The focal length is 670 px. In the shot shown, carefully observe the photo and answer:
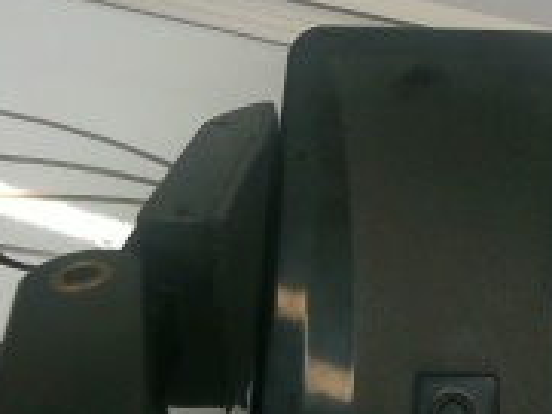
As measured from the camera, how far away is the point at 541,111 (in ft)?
0.27

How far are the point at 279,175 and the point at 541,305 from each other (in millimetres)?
36

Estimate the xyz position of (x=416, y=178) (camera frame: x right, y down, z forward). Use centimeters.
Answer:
(1.7, -0.4, 8.0)

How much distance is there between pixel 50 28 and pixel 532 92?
10.5cm

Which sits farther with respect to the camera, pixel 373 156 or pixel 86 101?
pixel 86 101

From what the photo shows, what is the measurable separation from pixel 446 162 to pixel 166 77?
7.5cm

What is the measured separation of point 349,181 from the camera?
0.08 meters

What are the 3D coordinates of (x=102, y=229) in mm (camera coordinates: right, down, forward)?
(-31, 4, 128)

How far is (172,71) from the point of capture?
0.14m

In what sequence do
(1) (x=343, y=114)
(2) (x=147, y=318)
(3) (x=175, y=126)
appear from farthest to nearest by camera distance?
1. (3) (x=175, y=126)
2. (1) (x=343, y=114)
3. (2) (x=147, y=318)

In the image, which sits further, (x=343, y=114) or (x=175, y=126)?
(x=175, y=126)

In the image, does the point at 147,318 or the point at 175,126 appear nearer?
the point at 147,318

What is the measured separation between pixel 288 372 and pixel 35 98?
0.09 m

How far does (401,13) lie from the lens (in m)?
0.14

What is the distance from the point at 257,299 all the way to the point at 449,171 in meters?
0.03

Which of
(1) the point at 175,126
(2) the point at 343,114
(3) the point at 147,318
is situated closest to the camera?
(3) the point at 147,318

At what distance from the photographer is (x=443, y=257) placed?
0.07 metres

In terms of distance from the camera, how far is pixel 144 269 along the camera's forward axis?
7.1 cm

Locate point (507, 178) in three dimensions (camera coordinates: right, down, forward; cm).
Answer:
(2.8, -0.3, 7.8)

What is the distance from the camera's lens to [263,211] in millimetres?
83

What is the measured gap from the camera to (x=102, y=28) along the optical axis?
0.14 meters

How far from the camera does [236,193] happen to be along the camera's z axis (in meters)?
0.07
